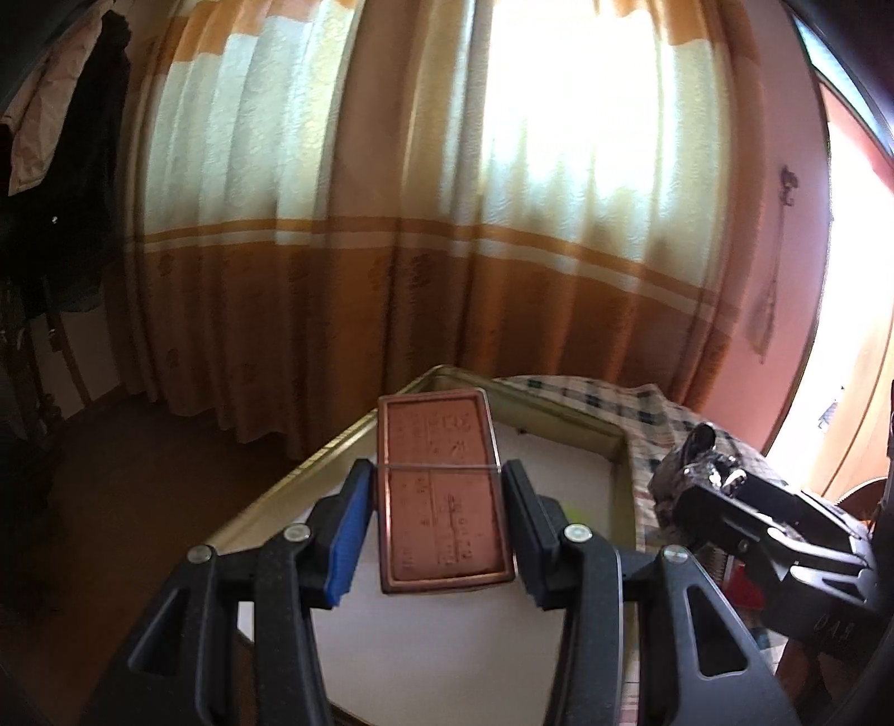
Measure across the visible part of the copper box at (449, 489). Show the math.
Real size ≈ 4.0 cm
Endpoints: (377, 496), (500, 485)
Size in the image = √((500 - 377)² + (496 - 485)²) = 123 px
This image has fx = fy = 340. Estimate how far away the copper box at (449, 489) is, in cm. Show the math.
Depth = focal length · real size / size in the image = 340 · 4.0 / 123 = 11.1 cm
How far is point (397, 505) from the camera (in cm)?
10.4
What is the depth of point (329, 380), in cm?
73.4
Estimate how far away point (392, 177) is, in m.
0.602
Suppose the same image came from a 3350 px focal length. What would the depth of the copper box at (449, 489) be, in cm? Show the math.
Depth = focal length · real size / size in the image = 3350 · 4.0 / 123 = 108.9 cm
